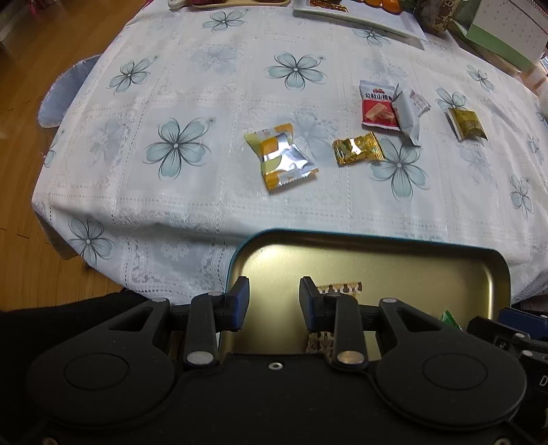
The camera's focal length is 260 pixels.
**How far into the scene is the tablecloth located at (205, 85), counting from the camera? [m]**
About 0.287 metres

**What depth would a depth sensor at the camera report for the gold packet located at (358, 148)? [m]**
About 0.250 metres

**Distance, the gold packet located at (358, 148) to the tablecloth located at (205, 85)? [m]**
About 0.207 metres

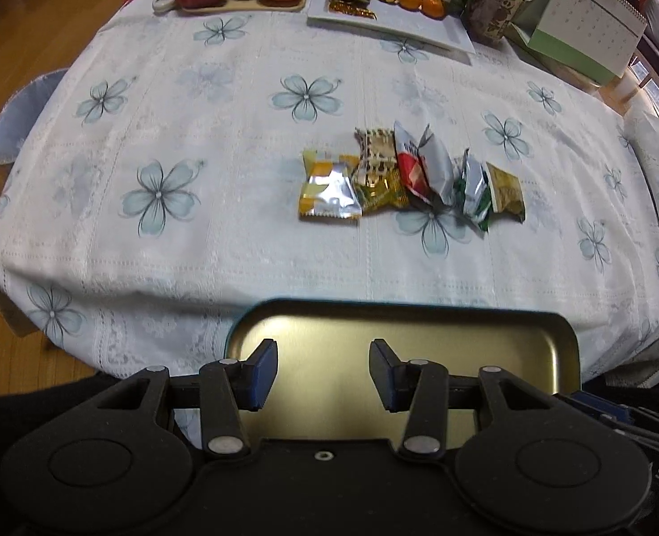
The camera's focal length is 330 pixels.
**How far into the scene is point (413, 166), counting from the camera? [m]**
About 0.286 metres

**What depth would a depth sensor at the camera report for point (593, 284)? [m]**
About 0.314 metres

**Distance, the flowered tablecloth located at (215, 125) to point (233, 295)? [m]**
About 0.176 metres

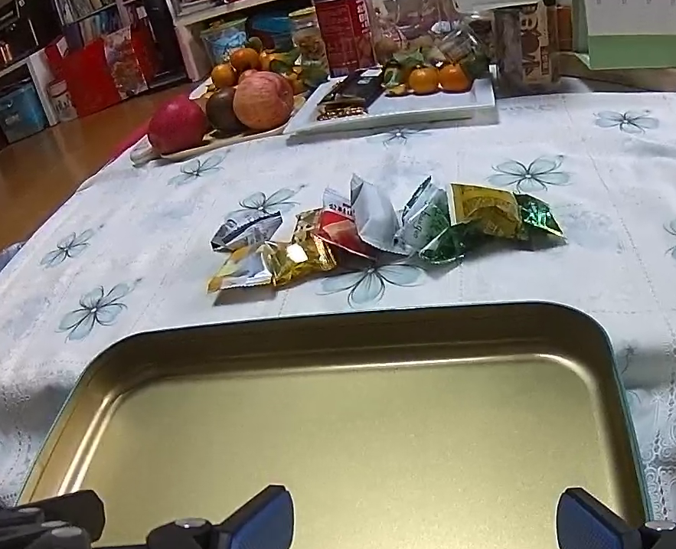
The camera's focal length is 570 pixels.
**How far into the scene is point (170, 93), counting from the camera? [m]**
About 2.697 metres

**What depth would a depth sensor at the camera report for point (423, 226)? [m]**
About 0.401 metres

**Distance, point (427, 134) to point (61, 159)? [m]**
About 2.303 metres

